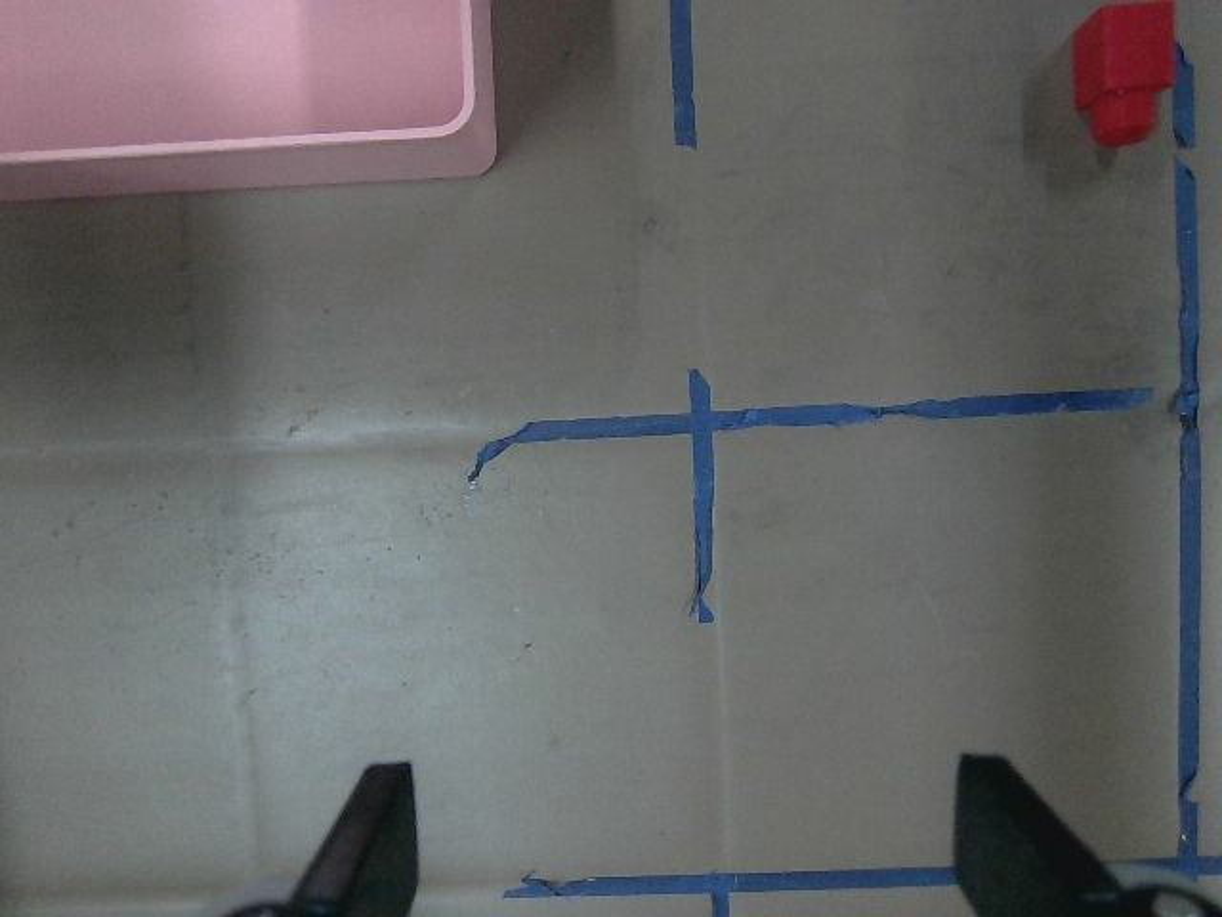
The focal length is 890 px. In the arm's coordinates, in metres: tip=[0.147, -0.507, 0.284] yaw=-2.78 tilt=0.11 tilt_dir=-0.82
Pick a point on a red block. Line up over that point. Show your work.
Red block: pixel (1127, 42)
Where the gripper would land: (665, 565)
Gap right in the picture ≈ 0.210 m
Gap up in the picture ≈ 0.235 m
Picture right, in the arm's axes = (cos(yaw), sin(yaw)) = (cos(-2.78), sin(-2.78)) = (-0.935, -0.354)
Picture up, in the arm's axes = (-sin(yaw), cos(yaw)) = (0.354, -0.935)
Move = gap right × picture right + gap up × picture up = 0.210 × (-0.935, -0.354) + 0.235 × (0.354, -0.935) = (-0.113, -0.294) m
New position = tip + move = (0.147, -0.507) + (-0.113, -0.294) = (0.034, -0.801) m
Length of the move = √((-0.113)² + (-0.294)²) = 0.315 m
Lined up to begin with (within 0.02 m)? 0.315 ≥ 0.02, so no
